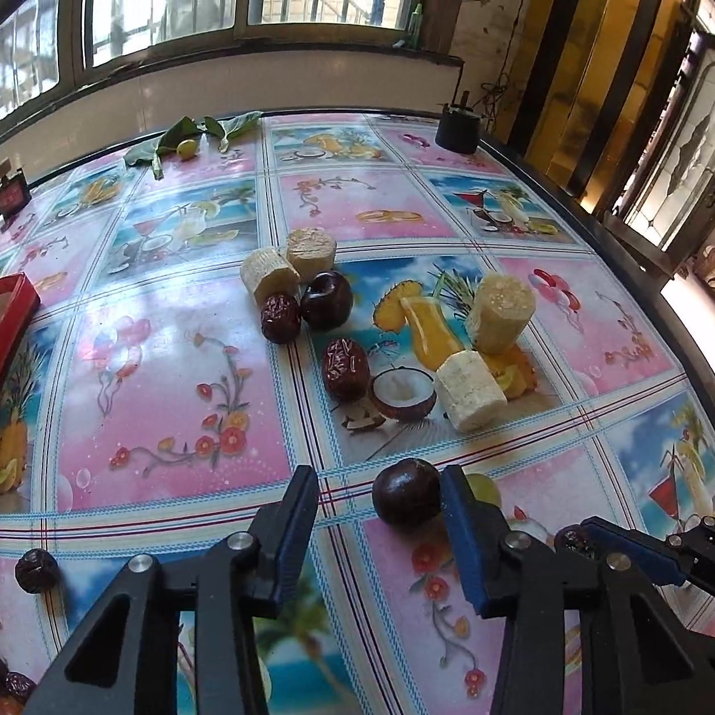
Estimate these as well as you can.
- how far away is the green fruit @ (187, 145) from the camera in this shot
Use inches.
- 10.6 in
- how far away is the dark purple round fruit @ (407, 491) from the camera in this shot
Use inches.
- 4.5 in
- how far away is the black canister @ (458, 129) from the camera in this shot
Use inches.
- 13.1 in
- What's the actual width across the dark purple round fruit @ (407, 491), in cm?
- 2.6 cm
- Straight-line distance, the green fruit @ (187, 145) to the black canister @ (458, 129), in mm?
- 311 mm
